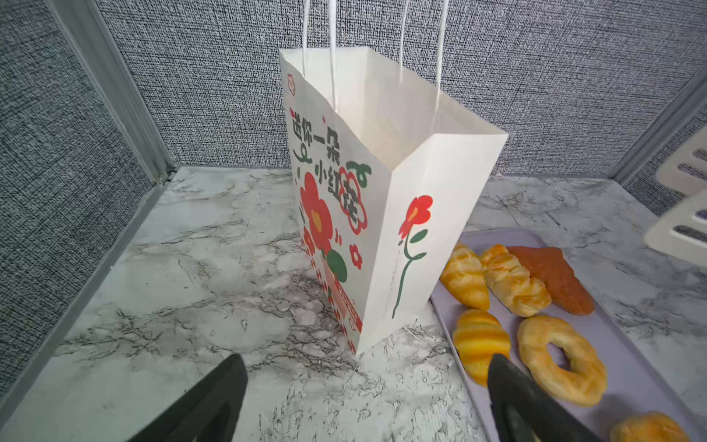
Estimate depth: the surface at (484, 319).
(a) 67 millimeters (b) 322 millimeters (c) 147 millimeters
(b)
Estimate depth: the surface at (193, 36).
(a) 793 millimeters (b) 226 millimeters (c) 423 millimeters
(c)
Estimate depth: the surface at (274, 231).
(a) 443 millimeters (b) 740 millimeters
(a)
Estimate depth: the surface at (446, 157).
(a) 91 millimeters (b) 162 millimeters
(b)
Estimate depth: the surface at (270, 91).
(a) 495 millimeters (b) 237 millimeters
(a)
Estimate depth: the surface at (559, 132).
(a) 623 millimeters (b) 1018 millimeters
(a)
Along the viewing direction, how far away is the surface at (575, 186)?
(a) 305 millimeters (b) 643 millimeters
(b)
